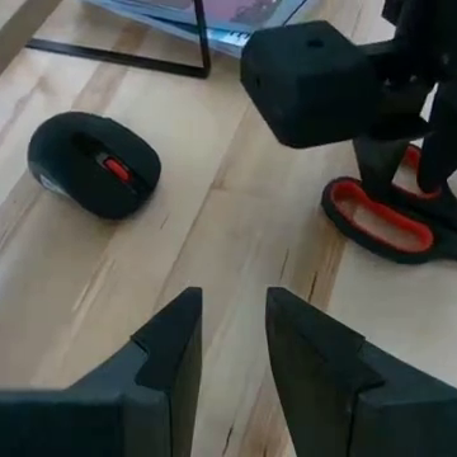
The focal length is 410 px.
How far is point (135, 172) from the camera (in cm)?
26.4
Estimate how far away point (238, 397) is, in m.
0.21
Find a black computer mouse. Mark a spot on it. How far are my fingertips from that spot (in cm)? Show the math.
Where the fingertips would meet: pixel (234, 304), depth: about 11.0 cm
Black computer mouse: pixel (95, 164), depth: about 26.3 cm
Ahead = object depth - fingertip depth = 26.3 - 11.0 = 15.3 cm
Right of the fingertips: about -7.5 cm
Down from the fingertips: about -6.3 cm
Straight-line distance = sqrt(ahead^2 + right^2 + down^2) = sqrt(15.3^2 + (-7.5)^2 + (-6.3)^2) = 18.2 cm
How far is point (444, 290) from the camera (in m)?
0.22
